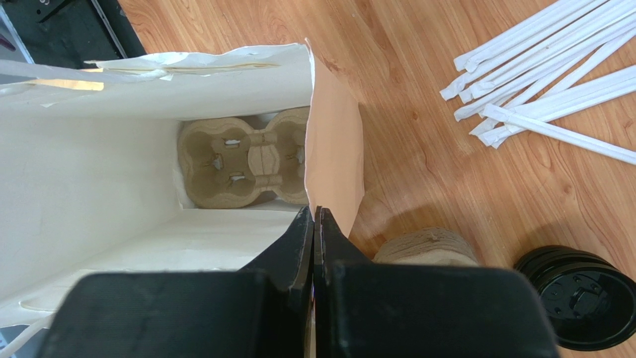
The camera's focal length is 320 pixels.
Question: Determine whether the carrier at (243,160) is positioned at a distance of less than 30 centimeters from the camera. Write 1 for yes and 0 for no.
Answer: 0

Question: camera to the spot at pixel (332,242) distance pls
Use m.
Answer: 0.100 meters

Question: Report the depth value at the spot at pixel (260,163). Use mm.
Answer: 379 millimeters

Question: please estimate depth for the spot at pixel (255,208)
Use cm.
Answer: 40.8 centimeters

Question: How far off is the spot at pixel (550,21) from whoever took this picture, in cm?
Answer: 32.1 centimeters

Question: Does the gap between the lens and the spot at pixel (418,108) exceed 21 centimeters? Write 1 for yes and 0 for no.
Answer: 1

